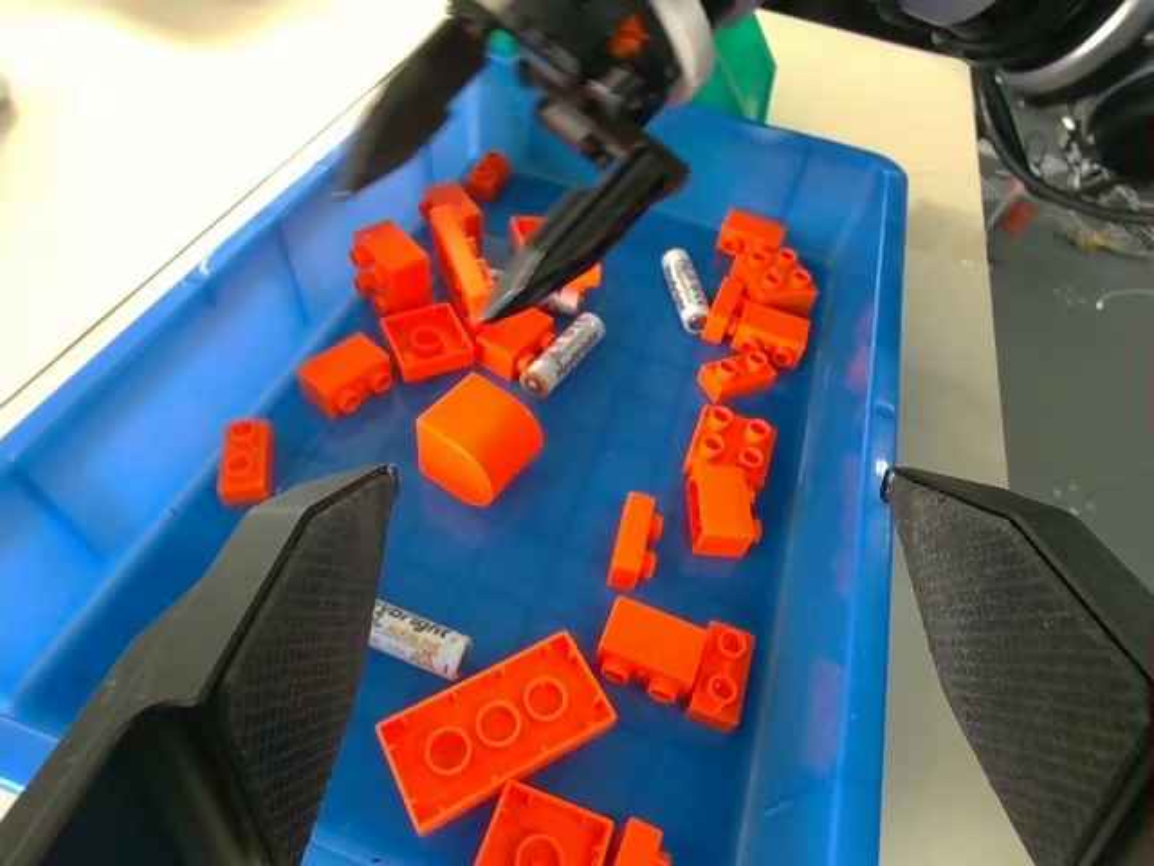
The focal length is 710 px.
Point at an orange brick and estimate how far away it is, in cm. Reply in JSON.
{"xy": [527, 711], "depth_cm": 19.2}
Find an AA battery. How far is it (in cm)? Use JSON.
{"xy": [691, 302], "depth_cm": 30.6}
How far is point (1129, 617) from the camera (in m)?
0.061
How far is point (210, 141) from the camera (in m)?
0.369
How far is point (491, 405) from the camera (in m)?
0.235
